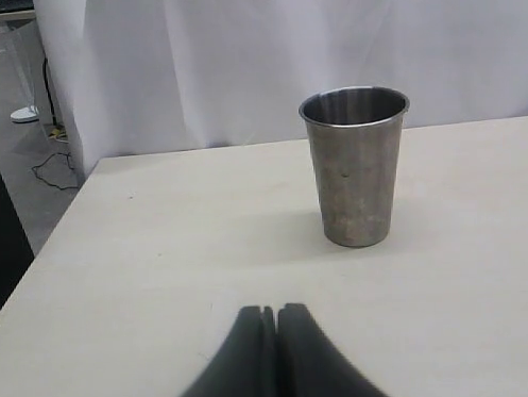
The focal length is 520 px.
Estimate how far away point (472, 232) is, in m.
0.467
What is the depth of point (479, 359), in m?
0.346
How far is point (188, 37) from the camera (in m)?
0.632
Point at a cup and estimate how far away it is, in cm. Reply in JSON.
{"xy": [355, 167], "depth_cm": 42.1}
